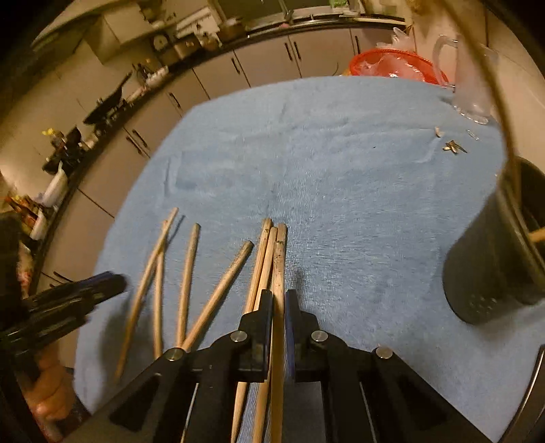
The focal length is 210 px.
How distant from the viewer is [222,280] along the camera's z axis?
0.171 meters

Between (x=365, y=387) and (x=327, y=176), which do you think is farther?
(x=327, y=176)

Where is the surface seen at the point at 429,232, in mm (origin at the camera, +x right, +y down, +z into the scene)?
(131, -7, 143)

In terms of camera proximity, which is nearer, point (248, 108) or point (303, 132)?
point (303, 132)

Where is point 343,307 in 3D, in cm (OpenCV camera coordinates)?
(4.9, 4.8, 14.1)

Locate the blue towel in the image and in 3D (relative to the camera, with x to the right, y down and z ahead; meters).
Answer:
[341, 177], at (0.065, -0.062, 0.194)

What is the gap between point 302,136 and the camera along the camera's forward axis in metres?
0.241

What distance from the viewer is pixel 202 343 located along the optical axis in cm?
15.6

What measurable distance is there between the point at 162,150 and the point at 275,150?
0.268 meters

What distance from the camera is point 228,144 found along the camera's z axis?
0.281 m

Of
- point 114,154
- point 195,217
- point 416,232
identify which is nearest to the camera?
point 416,232

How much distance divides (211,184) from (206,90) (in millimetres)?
1498

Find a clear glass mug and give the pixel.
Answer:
(473,85)

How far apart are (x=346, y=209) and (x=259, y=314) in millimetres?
123

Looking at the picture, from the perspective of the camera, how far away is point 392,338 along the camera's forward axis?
11.9 cm

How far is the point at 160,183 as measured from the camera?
29.2 cm

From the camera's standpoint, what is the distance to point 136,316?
0.184 meters

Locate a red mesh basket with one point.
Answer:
(392, 65)

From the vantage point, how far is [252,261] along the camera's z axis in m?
0.180

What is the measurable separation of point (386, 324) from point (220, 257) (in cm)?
15.2

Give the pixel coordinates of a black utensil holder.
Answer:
(491, 262)
